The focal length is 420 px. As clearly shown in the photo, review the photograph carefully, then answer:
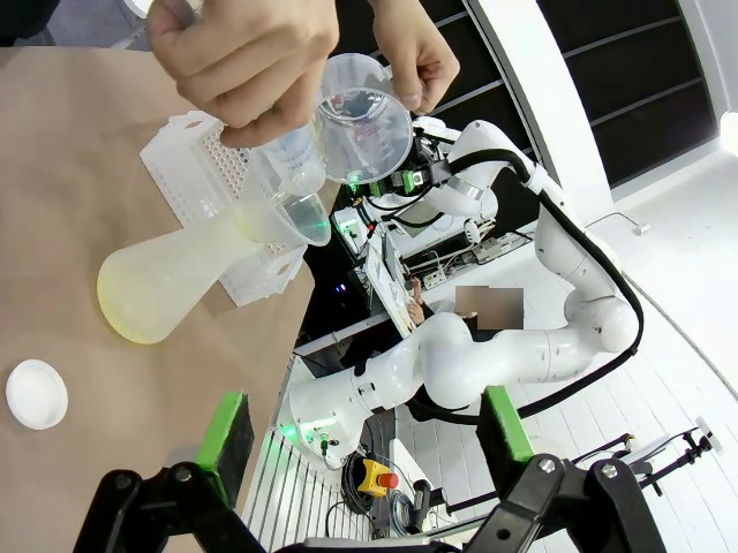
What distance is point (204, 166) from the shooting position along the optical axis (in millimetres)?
535

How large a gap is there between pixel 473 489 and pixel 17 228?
2721 mm

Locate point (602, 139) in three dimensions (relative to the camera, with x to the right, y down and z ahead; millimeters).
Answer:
(2642, -1626, 3989)

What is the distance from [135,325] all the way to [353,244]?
1586 mm

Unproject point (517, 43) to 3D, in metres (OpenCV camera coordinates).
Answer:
(1.488, -2.399, 3.487)

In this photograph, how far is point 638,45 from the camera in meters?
3.41

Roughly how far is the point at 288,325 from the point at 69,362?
444mm

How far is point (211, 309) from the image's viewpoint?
1.733 ft

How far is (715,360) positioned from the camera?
202.0cm

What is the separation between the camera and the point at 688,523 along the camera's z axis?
4.464 feet

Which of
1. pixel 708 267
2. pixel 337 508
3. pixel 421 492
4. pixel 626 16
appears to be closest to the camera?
pixel 337 508

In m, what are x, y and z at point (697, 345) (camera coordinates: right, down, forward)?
(2.256, 0.414, 2.207)

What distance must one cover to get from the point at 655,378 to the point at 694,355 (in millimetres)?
336

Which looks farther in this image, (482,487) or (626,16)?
(626,16)

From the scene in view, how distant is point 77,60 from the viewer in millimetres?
418

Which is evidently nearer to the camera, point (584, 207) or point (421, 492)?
point (421, 492)

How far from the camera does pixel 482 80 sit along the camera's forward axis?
3.88m

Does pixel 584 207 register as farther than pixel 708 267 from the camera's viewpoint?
Yes

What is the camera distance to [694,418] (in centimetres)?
185.5

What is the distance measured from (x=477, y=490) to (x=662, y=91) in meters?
4.68

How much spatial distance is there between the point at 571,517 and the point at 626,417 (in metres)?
2.77

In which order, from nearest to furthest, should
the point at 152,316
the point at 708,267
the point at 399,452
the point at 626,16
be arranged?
the point at 152,316
the point at 399,452
the point at 708,267
the point at 626,16

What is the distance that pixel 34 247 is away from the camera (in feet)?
0.95
